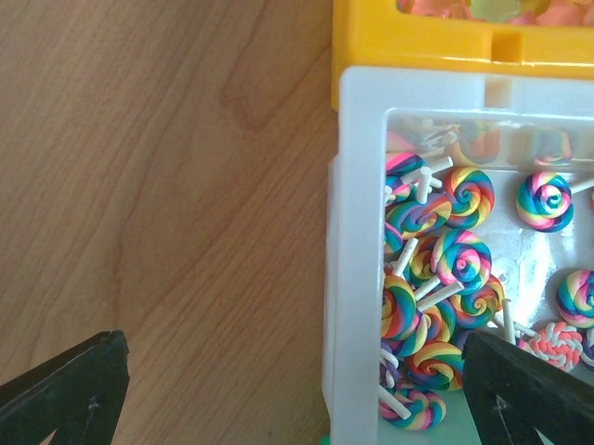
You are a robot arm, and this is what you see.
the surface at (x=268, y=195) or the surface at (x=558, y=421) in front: The surface at (x=558, y=421)
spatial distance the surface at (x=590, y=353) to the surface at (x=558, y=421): 14 cm
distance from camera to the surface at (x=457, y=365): 13 cm
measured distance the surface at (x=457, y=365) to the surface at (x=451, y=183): 7 cm
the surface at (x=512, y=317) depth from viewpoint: 16 cm
